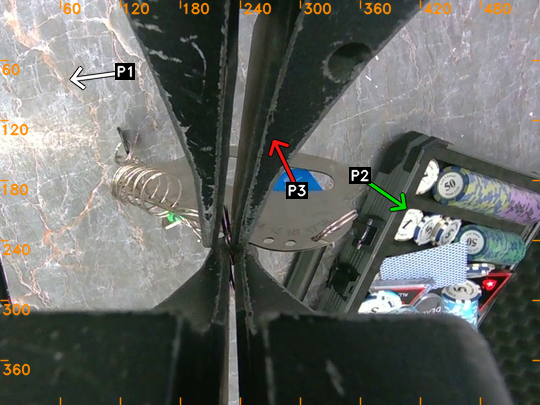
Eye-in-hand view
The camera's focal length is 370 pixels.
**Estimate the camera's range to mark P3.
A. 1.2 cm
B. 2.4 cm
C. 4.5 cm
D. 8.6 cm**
D

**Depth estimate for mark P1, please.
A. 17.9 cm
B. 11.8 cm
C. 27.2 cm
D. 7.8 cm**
C

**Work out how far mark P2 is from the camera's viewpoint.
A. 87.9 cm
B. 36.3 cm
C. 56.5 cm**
B

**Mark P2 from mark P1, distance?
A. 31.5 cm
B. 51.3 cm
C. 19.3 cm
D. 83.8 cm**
A

